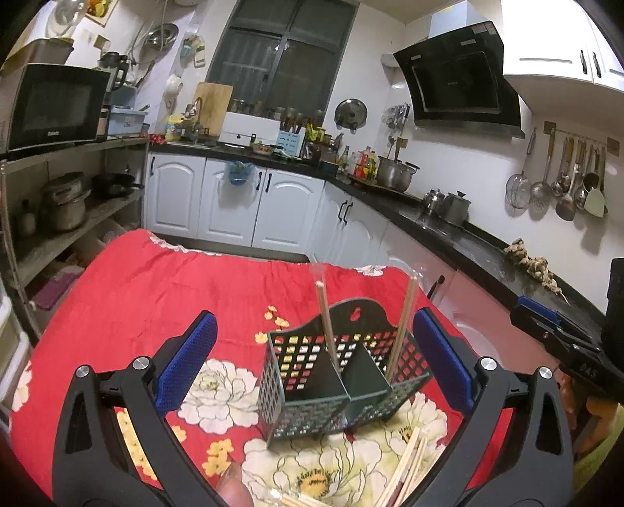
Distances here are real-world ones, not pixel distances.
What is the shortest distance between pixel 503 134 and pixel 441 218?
0.600 metres

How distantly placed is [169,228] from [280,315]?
1474 mm

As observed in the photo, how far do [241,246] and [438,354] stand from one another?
67.50 inches

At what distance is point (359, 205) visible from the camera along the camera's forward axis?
114.2cm

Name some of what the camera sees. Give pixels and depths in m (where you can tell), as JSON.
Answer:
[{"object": "shelf rack", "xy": [97, 213]}, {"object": "caddy", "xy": [343, 374]}, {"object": "worktop", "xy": [155, 296], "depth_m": 0.341}, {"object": "cabinets", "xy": [233, 199], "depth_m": 1.523}]

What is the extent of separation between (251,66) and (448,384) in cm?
246.6

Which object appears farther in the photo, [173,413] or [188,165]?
[188,165]

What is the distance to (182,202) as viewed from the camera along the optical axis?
4.726 feet

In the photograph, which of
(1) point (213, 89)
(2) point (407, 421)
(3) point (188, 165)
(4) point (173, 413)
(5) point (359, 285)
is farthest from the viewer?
(1) point (213, 89)

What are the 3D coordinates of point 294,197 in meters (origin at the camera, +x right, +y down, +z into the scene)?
(-0.116, -0.346, 1.615)

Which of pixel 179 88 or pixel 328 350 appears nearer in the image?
pixel 328 350

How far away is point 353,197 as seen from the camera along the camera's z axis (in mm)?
1221

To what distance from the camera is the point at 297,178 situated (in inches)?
61.52

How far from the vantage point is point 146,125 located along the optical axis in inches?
46.05

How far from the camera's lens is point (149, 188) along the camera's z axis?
52.13 inches

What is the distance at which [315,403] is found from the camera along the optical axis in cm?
16.9

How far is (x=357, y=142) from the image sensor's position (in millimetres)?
2049

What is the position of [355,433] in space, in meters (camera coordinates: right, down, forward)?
(0.054, 0.232, 0.232)
